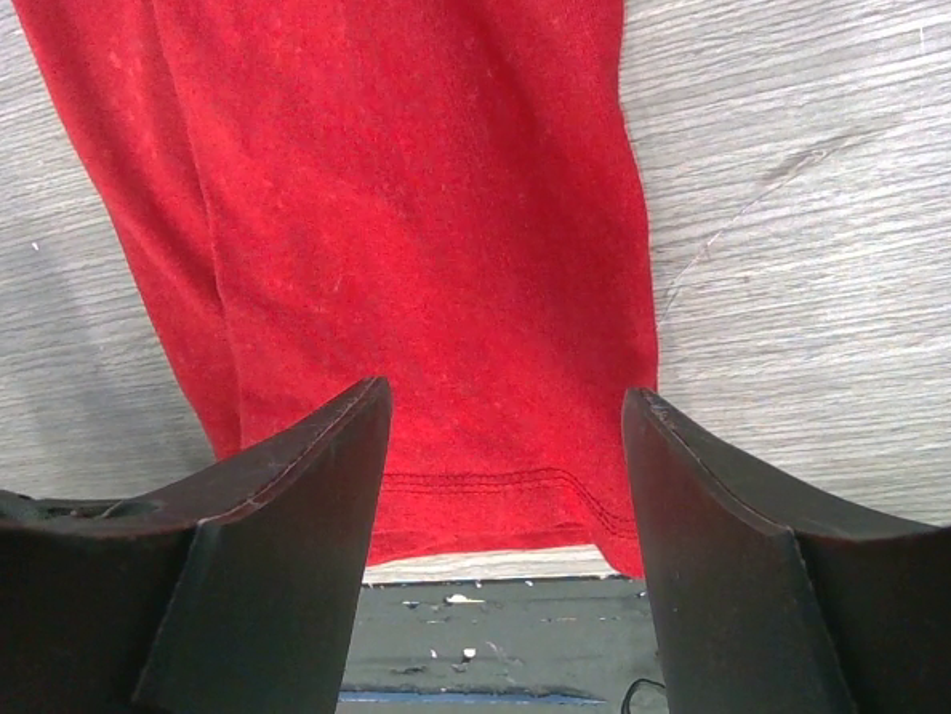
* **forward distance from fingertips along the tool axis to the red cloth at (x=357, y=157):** 9.6 cm
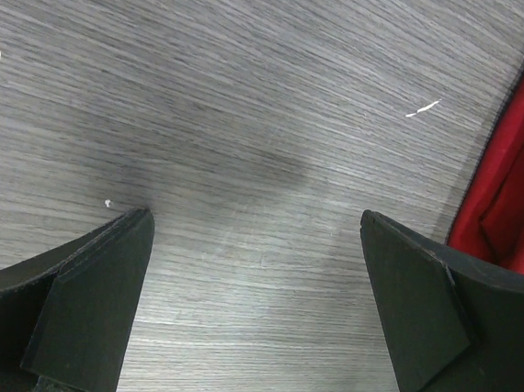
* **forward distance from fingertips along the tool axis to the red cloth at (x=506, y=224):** 2.9 cm
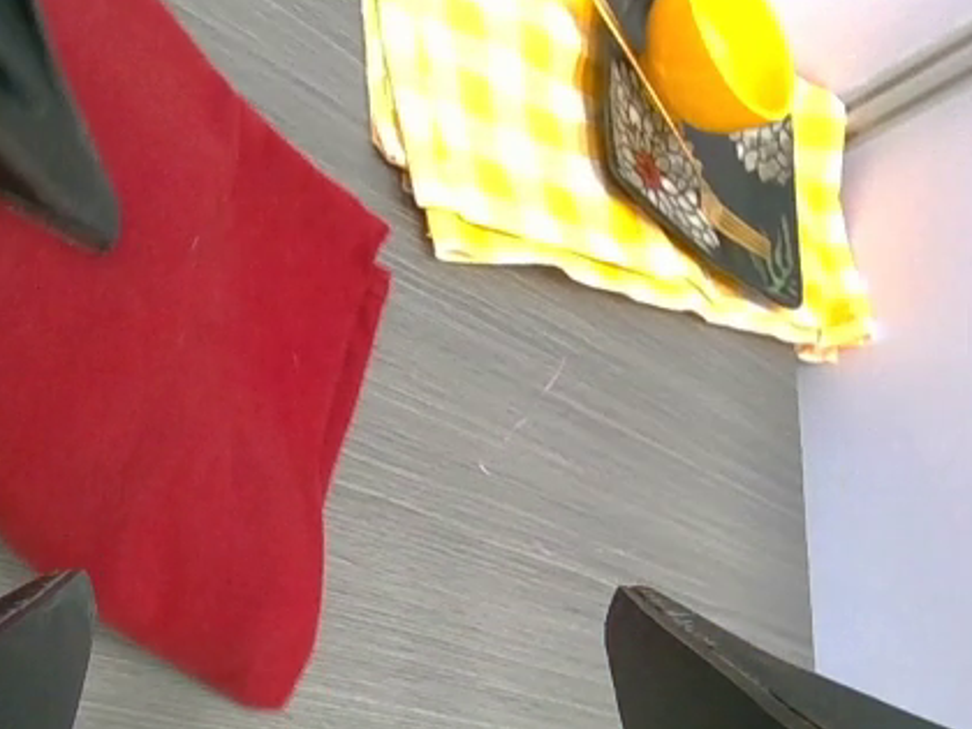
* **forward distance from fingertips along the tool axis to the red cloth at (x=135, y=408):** 11.7 cm
